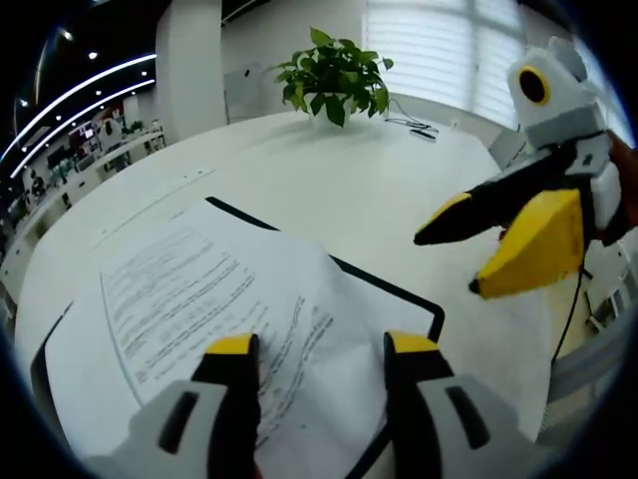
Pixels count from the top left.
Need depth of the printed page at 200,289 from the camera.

~14.5 cm

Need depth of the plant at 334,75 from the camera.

~48.5 cm

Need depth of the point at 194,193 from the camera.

~29.4 cm

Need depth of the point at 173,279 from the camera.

~15.1 cm

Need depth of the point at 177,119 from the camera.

~174.6 cm

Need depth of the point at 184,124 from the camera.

~186.7 cm

